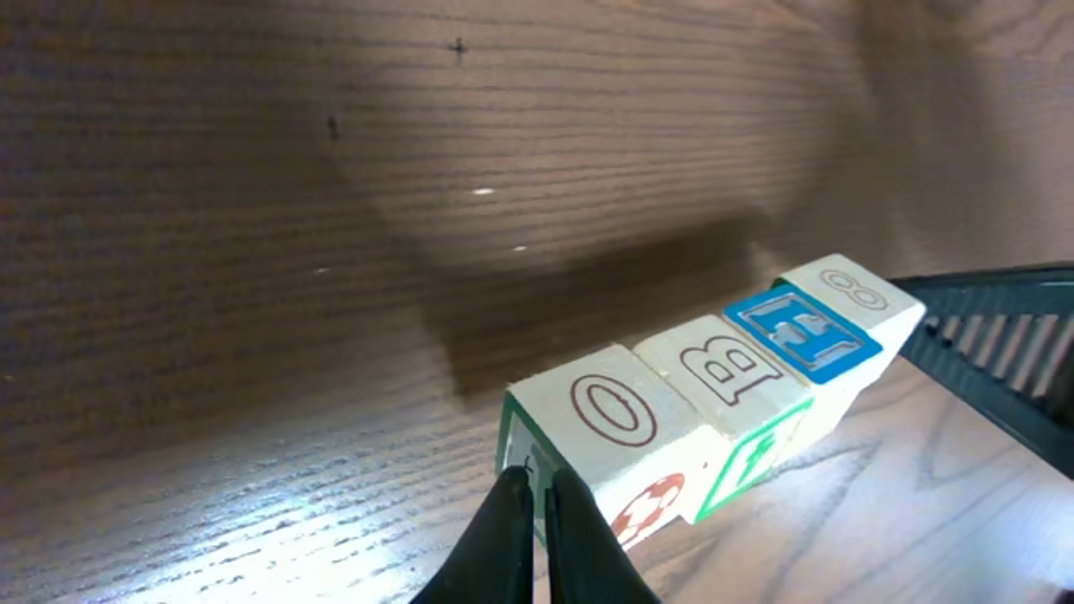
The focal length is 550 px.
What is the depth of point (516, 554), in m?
0.065
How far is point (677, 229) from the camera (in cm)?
17.7
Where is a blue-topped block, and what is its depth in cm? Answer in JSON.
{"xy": [818, 343], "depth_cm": 12.8}
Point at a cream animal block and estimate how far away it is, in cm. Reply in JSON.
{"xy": [598, 418], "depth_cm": 9.8}
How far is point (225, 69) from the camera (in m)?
0.109
